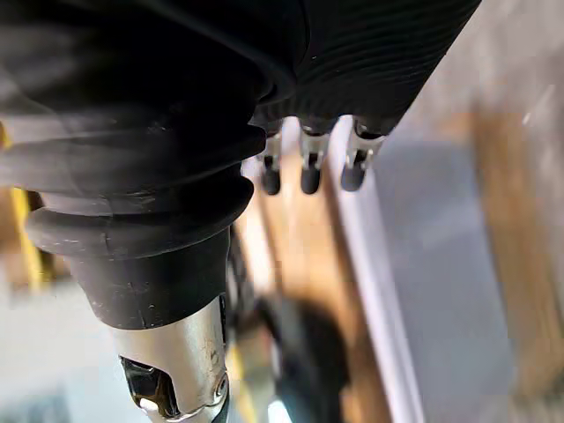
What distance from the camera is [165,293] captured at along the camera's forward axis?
0.06 metres

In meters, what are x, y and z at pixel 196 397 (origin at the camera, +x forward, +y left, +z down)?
(0.078, 0.023, 0.051)

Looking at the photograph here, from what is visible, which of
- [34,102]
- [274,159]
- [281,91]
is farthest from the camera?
[274,159]

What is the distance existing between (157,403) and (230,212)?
5.9 cm

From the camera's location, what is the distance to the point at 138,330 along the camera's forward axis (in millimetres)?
65

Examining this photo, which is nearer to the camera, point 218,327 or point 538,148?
point 218,327

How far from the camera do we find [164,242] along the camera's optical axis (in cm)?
5.4

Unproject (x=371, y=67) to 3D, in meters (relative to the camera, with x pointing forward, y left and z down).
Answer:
(0.071, -0.026, -0.042)

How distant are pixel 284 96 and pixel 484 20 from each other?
701 millimetres

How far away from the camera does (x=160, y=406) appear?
7.5 centimetres

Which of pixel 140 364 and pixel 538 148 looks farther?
pixel 538 148

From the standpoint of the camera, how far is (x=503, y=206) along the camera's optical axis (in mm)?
549

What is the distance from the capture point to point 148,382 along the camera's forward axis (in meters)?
0.07

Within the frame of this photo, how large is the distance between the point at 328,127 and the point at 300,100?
4.7cm

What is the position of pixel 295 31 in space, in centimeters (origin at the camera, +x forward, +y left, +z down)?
(5.4, -0.4, -3.9)

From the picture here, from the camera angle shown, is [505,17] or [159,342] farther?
[505,17]

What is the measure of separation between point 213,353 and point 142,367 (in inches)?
0.75

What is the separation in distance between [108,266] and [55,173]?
0.02 m

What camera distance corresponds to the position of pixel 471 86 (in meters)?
0.56

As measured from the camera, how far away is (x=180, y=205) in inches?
2.18

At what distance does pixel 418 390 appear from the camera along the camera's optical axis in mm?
393

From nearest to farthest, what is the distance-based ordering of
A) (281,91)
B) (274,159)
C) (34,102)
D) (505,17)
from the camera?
(34,102) < (281,91) < (274,159) < (505,17)

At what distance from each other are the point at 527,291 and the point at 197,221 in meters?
0.73
